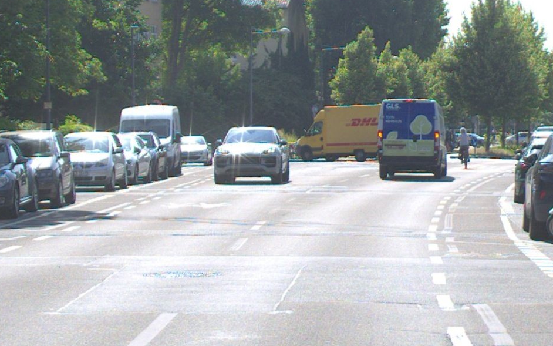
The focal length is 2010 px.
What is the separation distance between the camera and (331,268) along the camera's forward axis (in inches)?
856

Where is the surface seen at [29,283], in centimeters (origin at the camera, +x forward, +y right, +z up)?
(1946, -237, -105)

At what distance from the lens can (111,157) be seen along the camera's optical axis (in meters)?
53.1

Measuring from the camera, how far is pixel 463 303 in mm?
17672

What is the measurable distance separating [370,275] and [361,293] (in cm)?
268

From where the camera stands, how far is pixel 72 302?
17.3 metres

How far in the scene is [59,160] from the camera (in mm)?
41805

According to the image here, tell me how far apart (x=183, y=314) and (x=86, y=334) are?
1.61 m

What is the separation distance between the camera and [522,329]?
15419 mm

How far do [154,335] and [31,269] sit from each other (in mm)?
6659

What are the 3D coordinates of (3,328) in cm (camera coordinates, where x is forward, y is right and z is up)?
(1503, -202, -115)

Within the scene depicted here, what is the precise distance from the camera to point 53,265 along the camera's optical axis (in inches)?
872

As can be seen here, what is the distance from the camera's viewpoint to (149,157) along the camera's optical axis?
194 ft

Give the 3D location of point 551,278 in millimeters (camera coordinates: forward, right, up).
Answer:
(20800, 2856, -1088)

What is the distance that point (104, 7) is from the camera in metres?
77.7
